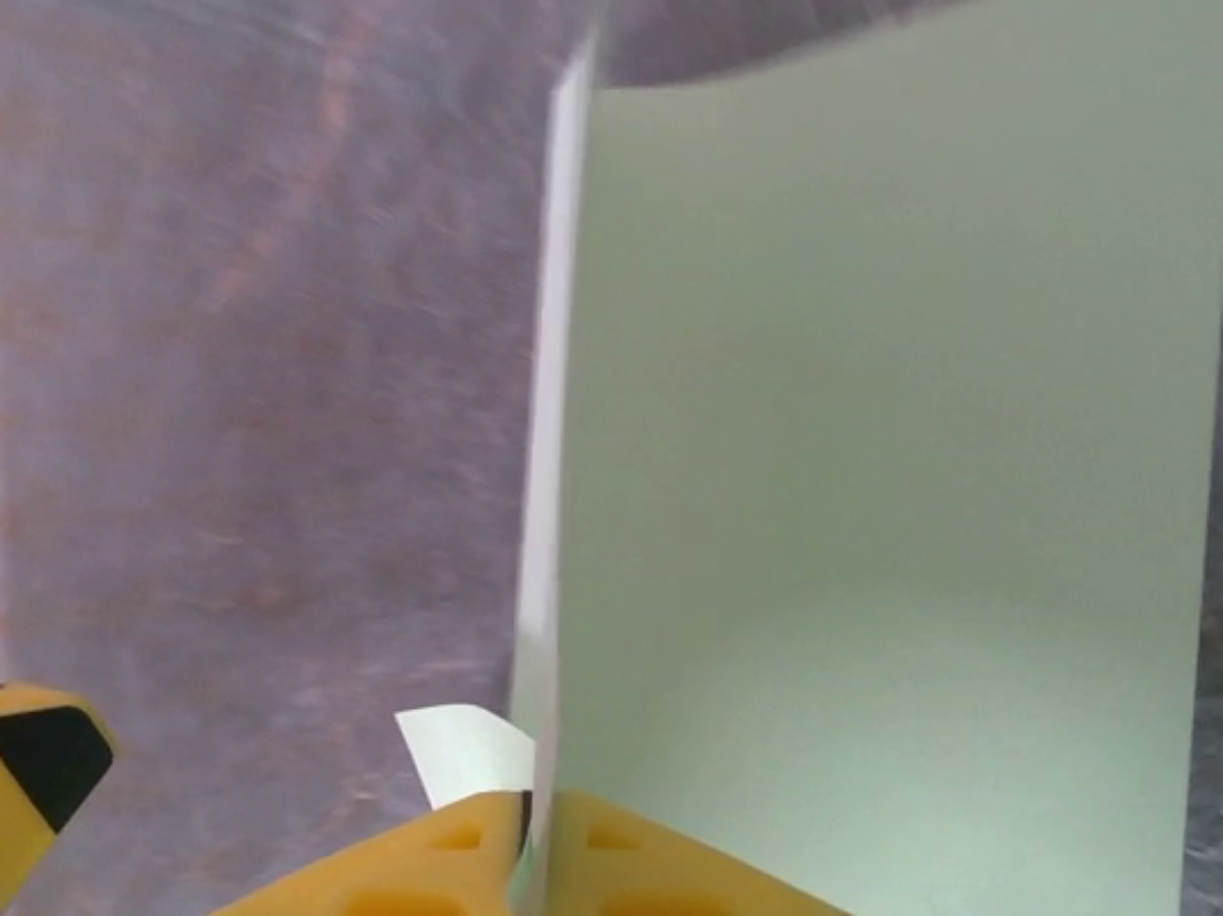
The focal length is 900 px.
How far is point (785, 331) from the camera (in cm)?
13.1
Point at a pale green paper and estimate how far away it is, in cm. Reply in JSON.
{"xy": [896, 301], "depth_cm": 11.9}
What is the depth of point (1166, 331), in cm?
9.7
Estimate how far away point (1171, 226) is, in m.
0.097
